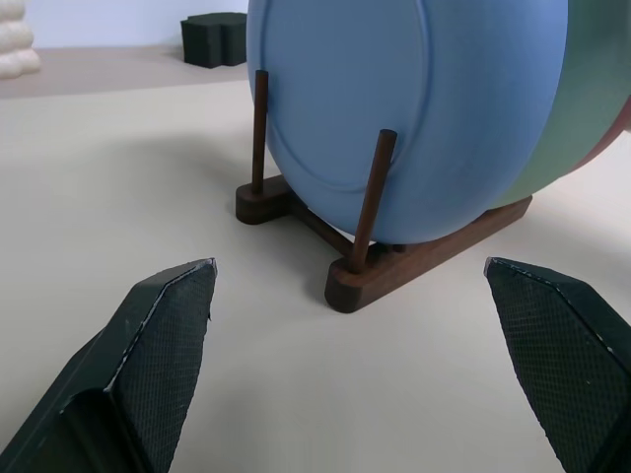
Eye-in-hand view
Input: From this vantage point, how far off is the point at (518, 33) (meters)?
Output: 0.127
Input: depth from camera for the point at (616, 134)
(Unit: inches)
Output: 9.5
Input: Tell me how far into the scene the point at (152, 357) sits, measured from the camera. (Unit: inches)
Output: 2.6
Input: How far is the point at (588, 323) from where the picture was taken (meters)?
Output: 0.066
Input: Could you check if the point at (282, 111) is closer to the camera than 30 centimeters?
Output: yes
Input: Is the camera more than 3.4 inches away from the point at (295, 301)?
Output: yes
